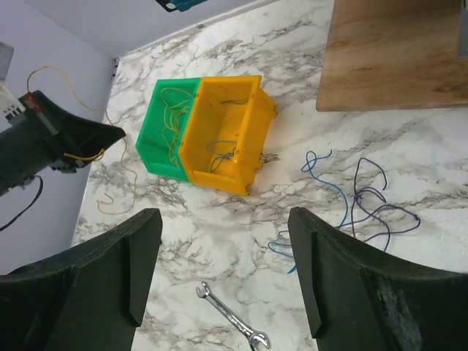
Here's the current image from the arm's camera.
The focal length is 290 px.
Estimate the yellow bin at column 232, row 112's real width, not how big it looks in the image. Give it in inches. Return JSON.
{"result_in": 5}
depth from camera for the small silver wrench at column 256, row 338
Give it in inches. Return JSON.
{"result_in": 16}
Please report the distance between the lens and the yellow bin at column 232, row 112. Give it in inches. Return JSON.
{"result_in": 21}
